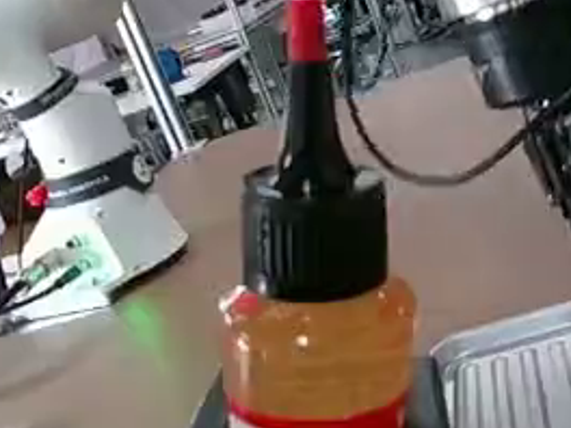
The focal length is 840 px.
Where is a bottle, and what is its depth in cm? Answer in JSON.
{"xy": [319, 321], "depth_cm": 11.5}
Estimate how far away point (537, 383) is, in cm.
53.1
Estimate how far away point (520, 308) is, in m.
0.637
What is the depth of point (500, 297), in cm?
66.3
